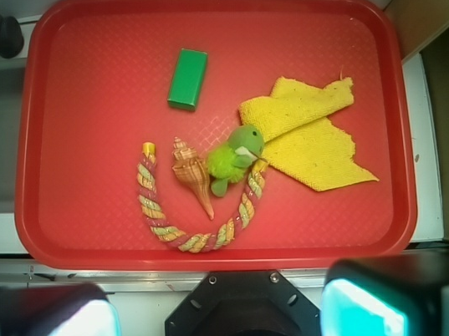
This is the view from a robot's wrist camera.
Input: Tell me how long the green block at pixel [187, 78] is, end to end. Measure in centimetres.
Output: Somewhere around 6.8 centimetres.
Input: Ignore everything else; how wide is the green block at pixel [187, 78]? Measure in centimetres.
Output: About 3.1 centimetres across.
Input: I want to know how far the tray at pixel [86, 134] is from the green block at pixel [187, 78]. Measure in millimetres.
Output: Approximately 125 millimetres.
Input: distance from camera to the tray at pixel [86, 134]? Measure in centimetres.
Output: I'd say 29.3 centimetres.
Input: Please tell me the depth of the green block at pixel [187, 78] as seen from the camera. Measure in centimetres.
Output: 29.2 centimetres from the camera.
